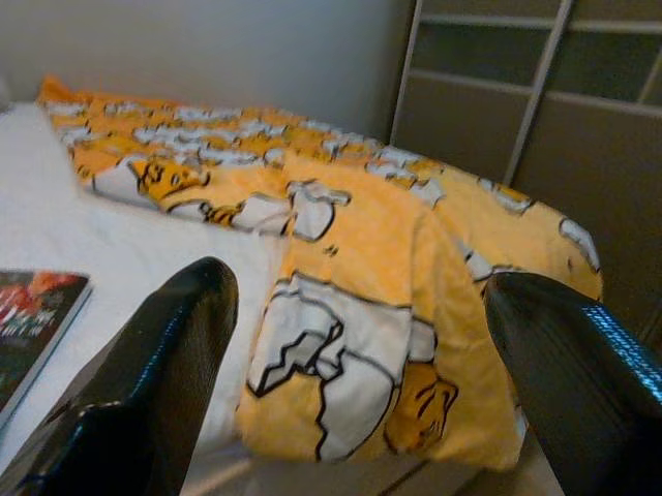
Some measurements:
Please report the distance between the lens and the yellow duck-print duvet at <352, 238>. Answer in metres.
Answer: 0.556 m
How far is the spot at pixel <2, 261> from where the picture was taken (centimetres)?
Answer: 45.8 cm
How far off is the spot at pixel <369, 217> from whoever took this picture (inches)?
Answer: 22.8 in
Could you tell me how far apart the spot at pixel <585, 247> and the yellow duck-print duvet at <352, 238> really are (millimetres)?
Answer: 544 mm
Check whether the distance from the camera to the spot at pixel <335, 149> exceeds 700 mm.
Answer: yes
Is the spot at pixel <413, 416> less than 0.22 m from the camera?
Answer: no
